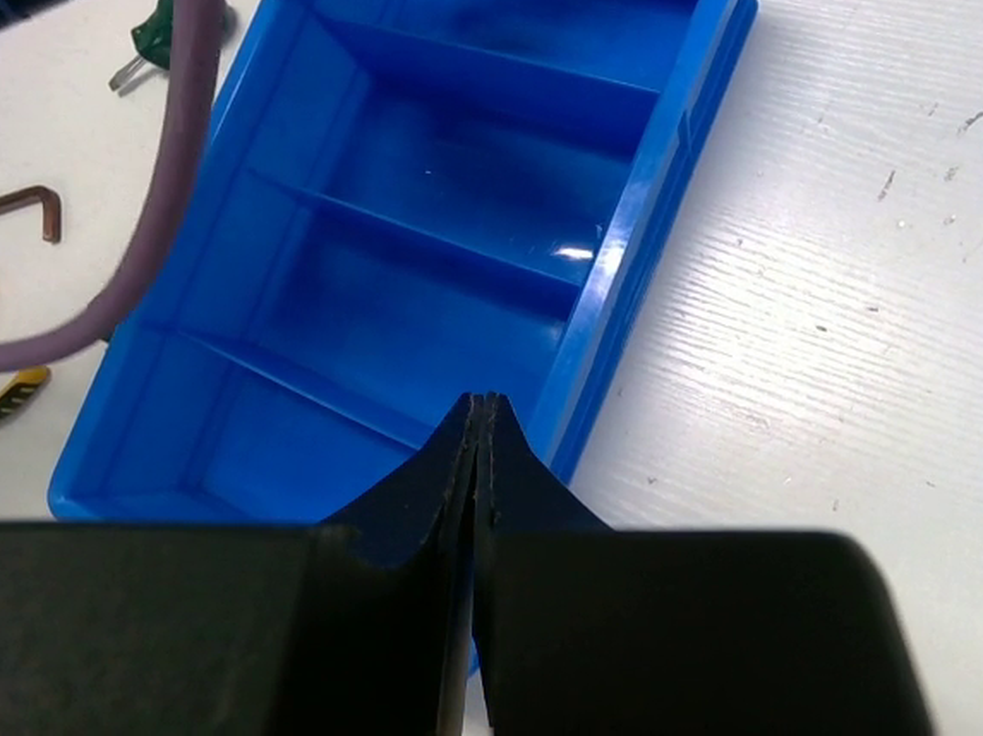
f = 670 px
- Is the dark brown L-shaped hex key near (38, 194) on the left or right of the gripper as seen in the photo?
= left
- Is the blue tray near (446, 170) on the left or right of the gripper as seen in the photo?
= left
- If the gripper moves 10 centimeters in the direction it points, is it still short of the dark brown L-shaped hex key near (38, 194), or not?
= yes
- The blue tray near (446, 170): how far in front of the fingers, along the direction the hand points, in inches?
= 7.9
